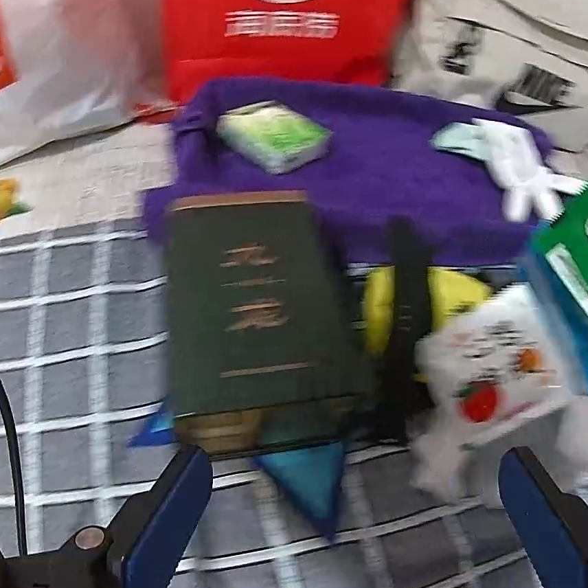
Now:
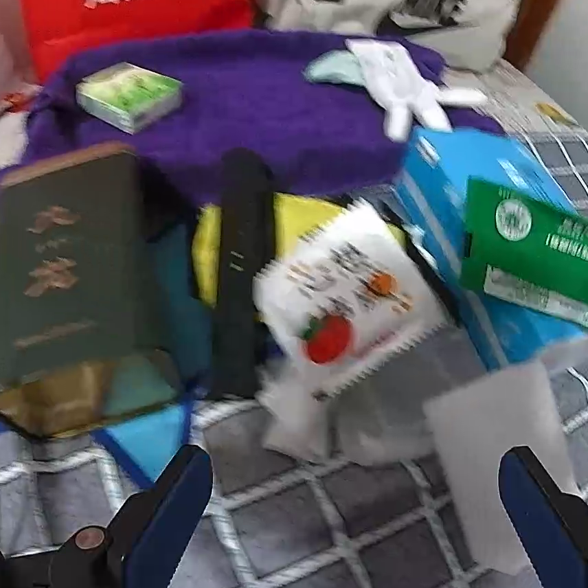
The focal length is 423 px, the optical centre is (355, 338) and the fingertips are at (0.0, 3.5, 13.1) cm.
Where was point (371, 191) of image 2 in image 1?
[502, 271]
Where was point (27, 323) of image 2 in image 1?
[231, 355]
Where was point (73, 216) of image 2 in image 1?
[270, 257]
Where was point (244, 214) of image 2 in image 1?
[413, 280]
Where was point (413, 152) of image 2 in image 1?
[535, 236]
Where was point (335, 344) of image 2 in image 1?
[487, 406]
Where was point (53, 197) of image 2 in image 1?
[240, 232]
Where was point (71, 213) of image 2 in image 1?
[268, 254]
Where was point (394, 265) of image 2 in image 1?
[540, 343]
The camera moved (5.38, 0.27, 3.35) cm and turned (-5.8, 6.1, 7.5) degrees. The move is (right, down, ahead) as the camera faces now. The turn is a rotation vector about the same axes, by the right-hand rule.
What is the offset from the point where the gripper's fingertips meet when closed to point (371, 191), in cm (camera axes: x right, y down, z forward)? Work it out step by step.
Same point in image 1: (502, 271)
Lens distortion: too large to triangulate
Depth by eye ≈ 27.3 cm
Right of the camera ≈ 1.1 cm
Down from the camera ≈ -9.9 cm
Offset = (right, down, depth) - fingertips = (1.1, -9.9, 27.3) - (0.0, 3.5, 13.1) = (1.1, -13.4, 14.2) cm
Would closing now pinch that exact spot? no
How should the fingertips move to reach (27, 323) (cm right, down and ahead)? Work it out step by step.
Same point in image 1: (231, 355)
Lens distortion: too large to triangulate
Depth by eye ≈ 11.7 cm
Right of the camera ≈ -11.7 cm
Down from the camera ≈ -0.6 cm
Offset = (right, down, depth) - fingertips = (-11.7, -0.6, 11.7) - (0.0, 3.5, 13.1) = (-11.7, -4.1, -1.4) cm
Would closing now pinch that exact spot? no
